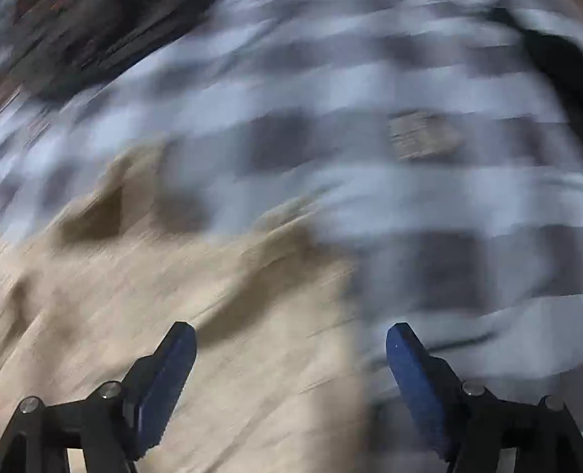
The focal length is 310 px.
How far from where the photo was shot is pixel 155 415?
73 millimetres

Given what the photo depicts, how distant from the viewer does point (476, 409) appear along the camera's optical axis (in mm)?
63

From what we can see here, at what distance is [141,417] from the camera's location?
6.6 cm

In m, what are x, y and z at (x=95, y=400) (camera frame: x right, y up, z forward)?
(-0.057, -0.047, 0.067)

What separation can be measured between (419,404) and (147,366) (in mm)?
86

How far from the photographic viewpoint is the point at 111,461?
46 mm

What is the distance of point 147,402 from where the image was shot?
0.071m

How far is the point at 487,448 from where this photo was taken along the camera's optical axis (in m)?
0.048

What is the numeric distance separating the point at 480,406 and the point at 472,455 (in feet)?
0.066

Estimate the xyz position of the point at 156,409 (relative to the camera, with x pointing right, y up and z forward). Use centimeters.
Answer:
(-4.0, -5.0, 7.4)

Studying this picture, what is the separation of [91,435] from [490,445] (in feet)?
0.318

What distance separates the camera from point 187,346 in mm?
104

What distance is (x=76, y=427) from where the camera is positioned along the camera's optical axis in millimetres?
56
